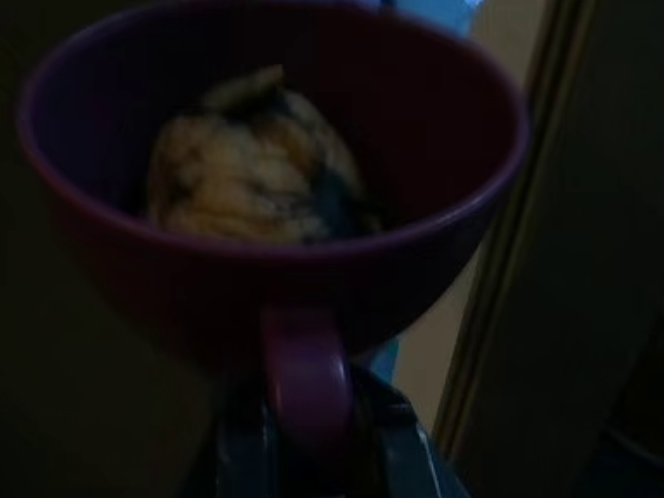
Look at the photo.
Report the point-to-point distance between the surface at (283,172) and the surface at (267,439). Tell me briefly. Answer: About 67 mm apart.
Which one is deeper in the image, the surface at (305,139) or the surface at (236,75)? Answer in a sentence. Answer: The surface at (236,75) is deeper.
Depth of the surface at (234,14) minus depth of the surface at (259,491)? Answer in a sentence. Answer: I'd say 85 mm.
What's the z-distance of the surface at (170,4) from the camera? Tell me briefly. Answer: 157 mm or so.
